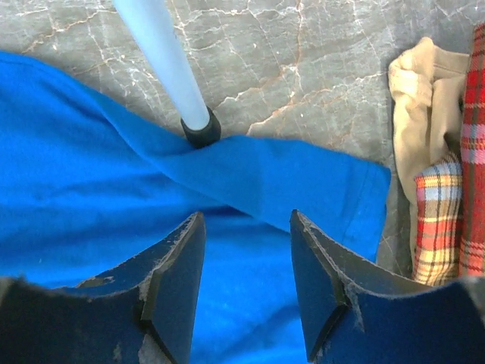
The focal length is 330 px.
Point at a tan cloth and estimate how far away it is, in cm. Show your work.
Location: (427, 71)
Opposite edges: (410, 220), (431, 39)
Span in the image = √((431 - 410)² + (220 - 39)²) = 182 px
True span ≈ 12.1 cm
Depth = focal length × true span / span in the image = 330 × 12.1 / 182 = 21.9 cm
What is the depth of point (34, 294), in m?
0.037
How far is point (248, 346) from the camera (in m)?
0.215
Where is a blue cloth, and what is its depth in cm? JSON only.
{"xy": [68, 182], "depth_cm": 17.2}
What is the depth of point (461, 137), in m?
0.186
